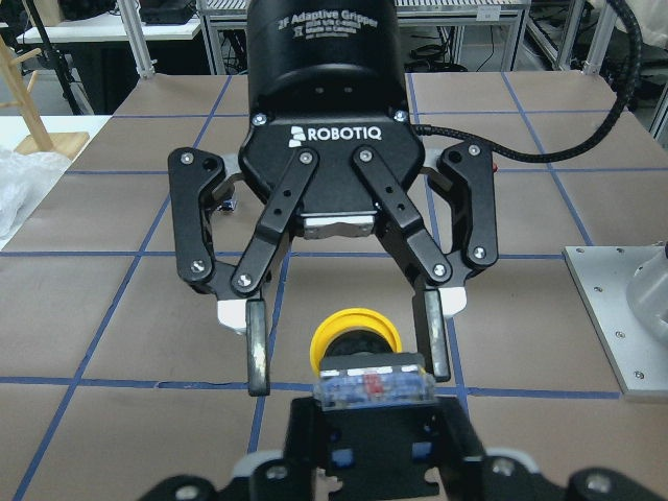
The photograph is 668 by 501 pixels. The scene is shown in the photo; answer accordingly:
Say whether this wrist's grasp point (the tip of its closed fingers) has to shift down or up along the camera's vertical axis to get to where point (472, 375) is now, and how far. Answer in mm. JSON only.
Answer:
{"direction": "down", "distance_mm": 94}

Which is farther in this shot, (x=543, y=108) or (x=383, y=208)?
(x=543, y=108)

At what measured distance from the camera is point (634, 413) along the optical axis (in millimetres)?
554

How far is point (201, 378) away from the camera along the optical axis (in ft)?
1.99

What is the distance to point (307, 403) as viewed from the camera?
5.57 inches

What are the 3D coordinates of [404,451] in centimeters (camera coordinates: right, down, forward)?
(1.8, 5.3, 12.9)

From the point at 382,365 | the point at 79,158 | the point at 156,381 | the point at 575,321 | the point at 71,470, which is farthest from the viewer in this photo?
the point at 79,158

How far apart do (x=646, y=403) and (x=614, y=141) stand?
631 mm

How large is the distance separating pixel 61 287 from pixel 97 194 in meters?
0.24

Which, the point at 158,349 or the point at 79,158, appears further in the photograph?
the point at 79,158

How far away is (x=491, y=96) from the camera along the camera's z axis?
3.828 feet

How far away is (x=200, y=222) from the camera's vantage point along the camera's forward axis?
0.649 ft

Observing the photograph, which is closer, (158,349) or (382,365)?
(382,365)

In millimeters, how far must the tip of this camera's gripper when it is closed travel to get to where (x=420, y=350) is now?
53

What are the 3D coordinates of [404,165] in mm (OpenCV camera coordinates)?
(30, -38, 213)

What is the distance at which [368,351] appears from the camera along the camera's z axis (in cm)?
18.3

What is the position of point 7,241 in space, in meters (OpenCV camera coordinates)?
(-0.560, -0.019, 0.821)

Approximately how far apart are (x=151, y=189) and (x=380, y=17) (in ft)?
2.62

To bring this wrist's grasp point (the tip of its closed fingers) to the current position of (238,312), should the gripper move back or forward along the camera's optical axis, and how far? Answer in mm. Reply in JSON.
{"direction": "forward", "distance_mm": 30}

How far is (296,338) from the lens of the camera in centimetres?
64.9

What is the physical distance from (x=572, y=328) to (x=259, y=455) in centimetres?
62.7

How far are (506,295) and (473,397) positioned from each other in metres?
0.18

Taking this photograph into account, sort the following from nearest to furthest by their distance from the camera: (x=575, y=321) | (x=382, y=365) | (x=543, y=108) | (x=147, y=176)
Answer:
(x=382, y=365)
(x=575, y=321)
(x=147, y=176)
(x=543, y=108)

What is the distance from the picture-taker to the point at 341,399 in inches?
5.58

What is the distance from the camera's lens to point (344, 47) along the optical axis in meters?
0.20

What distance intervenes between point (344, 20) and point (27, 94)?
120.5cm

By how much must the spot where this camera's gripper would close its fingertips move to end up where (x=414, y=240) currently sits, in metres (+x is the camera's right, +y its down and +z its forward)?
(0.020, -0.062, 0.041)
